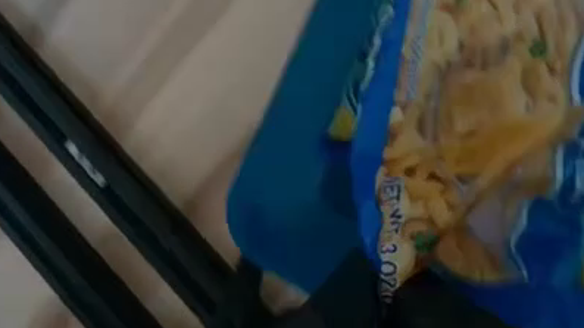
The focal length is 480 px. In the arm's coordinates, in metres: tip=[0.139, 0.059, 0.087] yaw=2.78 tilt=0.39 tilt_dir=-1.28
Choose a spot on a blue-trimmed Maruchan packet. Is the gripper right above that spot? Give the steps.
Blue-trimmed Maruchan packet: at (527, 108)
Going straight down, the gripper lands at: (418, 221)
Gap right in the picture ≈ 0.031 m
Gap up in the picture ≈ 0.036 m
Picture right, in the arm's axes = (cos(yaw), sin(yaw)) = (cos(2.78), sin(2.78)) = (-0.935, 0.354)
Picture up, in the arm's axes = (-sin(yaw), cos(yaw)) = (-0.354, -0.935)
Move = gap right × picture right + gap up × picture up = 0.031 × (-0.935, 0.354) + 0.036 × (-0.354, -0.935) = (-0.042, -0.023) m
Target = tip + move = (0.139, 0.059) + (-0.042, -0.023) = (0.097, 0.036) m
Length of the move = √((-0.042)² + (-0.023)²) = 0.048 m
Lined up (within 0.02 m)? 0.048 ≥ 0.02, so no
